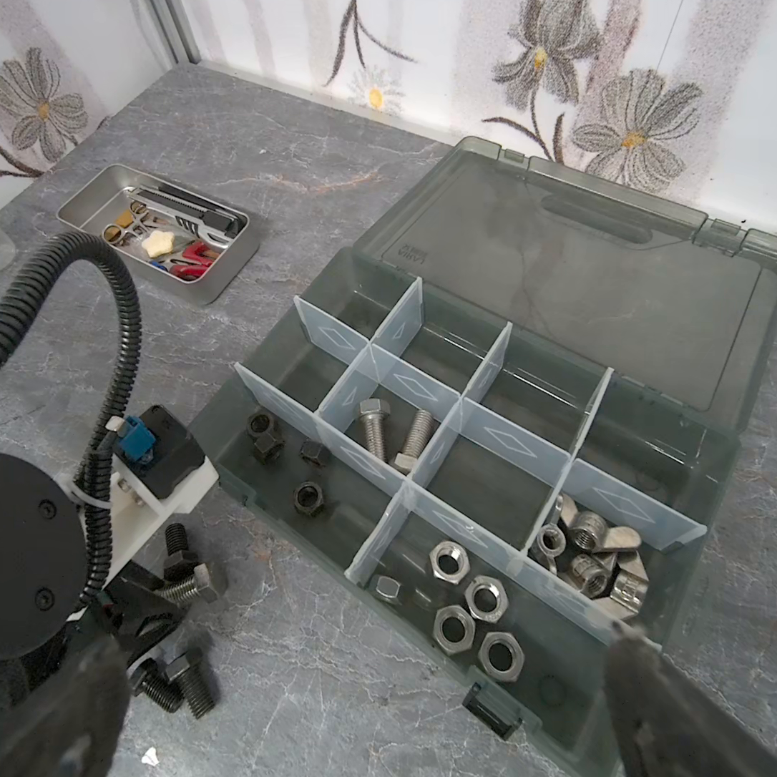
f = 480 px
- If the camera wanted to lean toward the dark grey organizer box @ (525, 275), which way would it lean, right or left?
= right
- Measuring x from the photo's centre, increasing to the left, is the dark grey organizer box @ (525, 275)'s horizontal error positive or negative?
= negative
